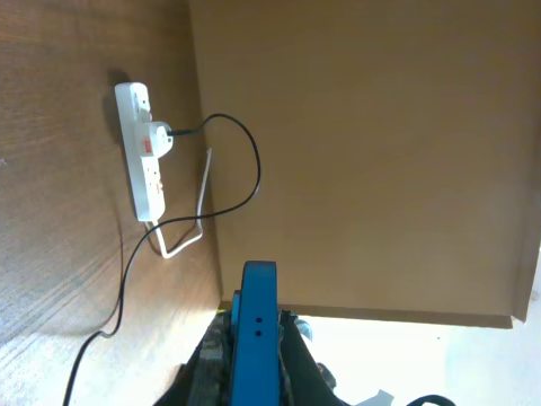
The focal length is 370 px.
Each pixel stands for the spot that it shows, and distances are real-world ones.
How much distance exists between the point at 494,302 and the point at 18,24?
3.576 feet

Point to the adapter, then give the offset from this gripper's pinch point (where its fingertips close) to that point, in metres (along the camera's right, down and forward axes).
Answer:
(158,139), offset (-0.154, -0.123, 0.413)

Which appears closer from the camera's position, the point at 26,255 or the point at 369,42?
the point at 26,255

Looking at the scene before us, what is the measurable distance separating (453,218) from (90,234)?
0.790 metres

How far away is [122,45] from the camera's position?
52.7cm

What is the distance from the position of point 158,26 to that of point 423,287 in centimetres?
85.7

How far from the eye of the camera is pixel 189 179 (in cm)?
80.2

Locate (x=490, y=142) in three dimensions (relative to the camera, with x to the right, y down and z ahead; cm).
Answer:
(48.5, -13.3, 81.3)

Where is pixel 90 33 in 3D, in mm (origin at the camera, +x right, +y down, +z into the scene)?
(-227, -214, 452)

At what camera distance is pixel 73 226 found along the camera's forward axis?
0.409 m

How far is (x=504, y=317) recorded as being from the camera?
0.936 metres

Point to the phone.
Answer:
(259,332)

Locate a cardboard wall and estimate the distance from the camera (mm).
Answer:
[373,147], 857 mm

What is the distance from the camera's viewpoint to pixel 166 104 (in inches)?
26.76

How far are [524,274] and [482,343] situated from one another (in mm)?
2377

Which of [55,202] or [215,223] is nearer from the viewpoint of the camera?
[55,202]

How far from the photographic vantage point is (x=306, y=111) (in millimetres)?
856

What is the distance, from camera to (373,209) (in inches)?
35.59

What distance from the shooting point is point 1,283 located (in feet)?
1.017

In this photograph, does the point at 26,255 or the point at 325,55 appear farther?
the point at 325,55
